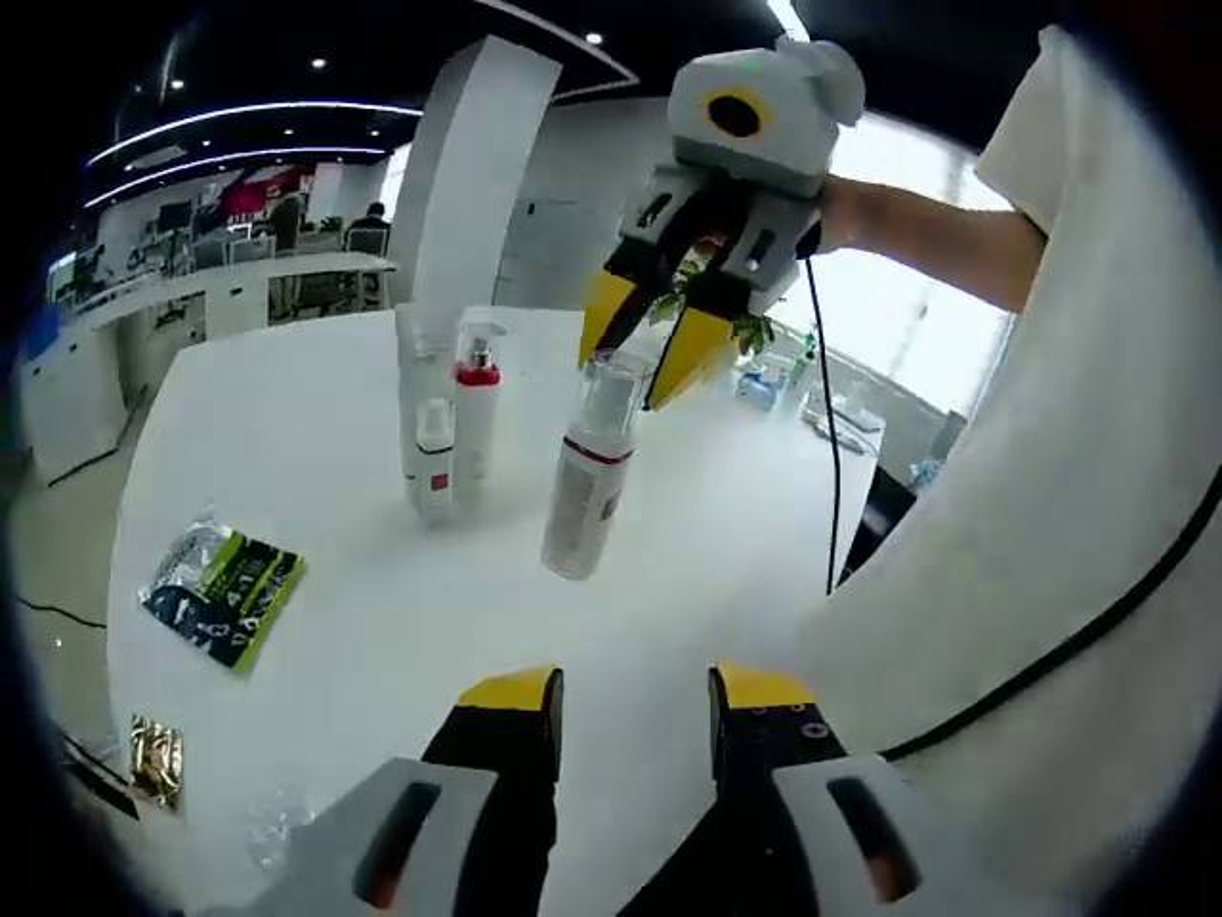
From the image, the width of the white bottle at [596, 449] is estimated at 30 millimeters.
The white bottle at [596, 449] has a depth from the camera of 171 millimeters.
